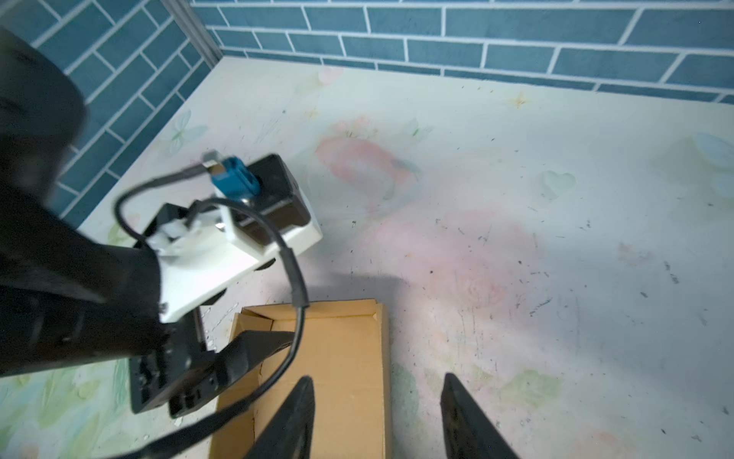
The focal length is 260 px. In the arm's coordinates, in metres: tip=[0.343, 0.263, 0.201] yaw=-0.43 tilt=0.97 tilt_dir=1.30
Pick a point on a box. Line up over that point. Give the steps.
Box: at (342, 356)
Where the gripper would land: (414, 387)
Error right in the image ≈ -0.074 m
Error up in the image ≈ 0.029 m
Image right, in the arm's axes = (cos(yaw), sin(yaw)) = (cos(-0.43), sin(-0.43)) = (0.909, -0.417)
Image up, in the arm's axes = (-sin(yaw), cos(yaw)) = (0.417, 0.909)
Move = error right * image right + error up * image up = -0.074 * (0.909, -0.417) + 0.029 * (0.417, 0.909) = (-0.055, 0.057) m
New position = tip + move = (0.343, 0.263) + (-0.055, 0.057) = (0.288, 0.320) m
Distance to move = sqrt((-0.055)^2 + 0.057^2) = 0.079 m
Lined up before the move (within 0.02 m)? 0.079 >= 0.02, so no
